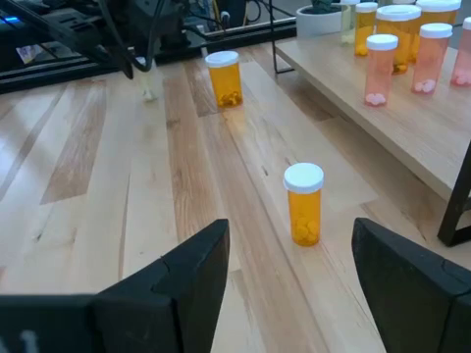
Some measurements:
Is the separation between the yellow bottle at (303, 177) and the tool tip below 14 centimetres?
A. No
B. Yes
B

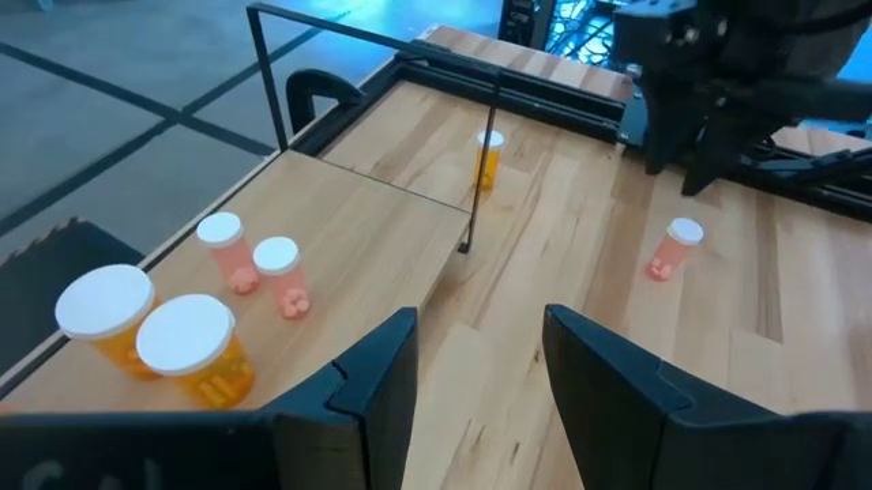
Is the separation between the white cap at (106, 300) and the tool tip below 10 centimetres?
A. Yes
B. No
B

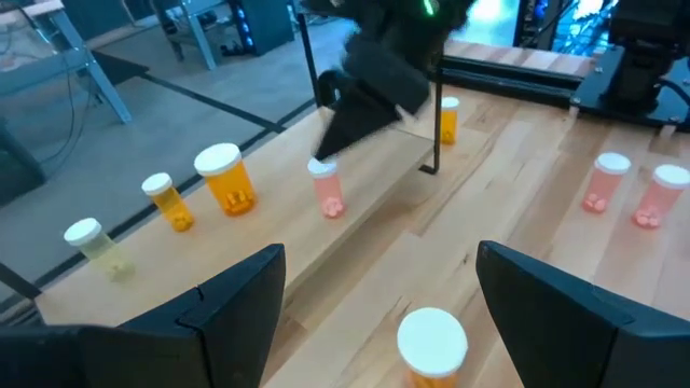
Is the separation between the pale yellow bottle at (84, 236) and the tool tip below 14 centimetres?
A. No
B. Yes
A

